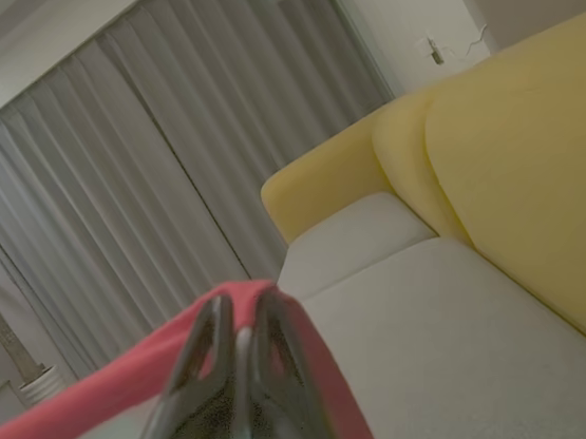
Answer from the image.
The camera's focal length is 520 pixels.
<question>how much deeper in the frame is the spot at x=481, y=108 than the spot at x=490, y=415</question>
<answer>Something like 0.8 feet.</answer>
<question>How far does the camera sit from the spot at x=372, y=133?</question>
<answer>Looks like 8.4 feet.</answer>
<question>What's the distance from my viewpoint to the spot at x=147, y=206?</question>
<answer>It's 11.9 feet away.</answer>
